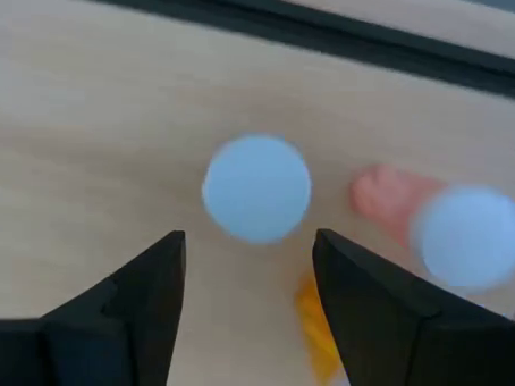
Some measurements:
Before approaching the large white cap at pixel (467, 233), the arm must first move 56 mm right and 11 mm up.
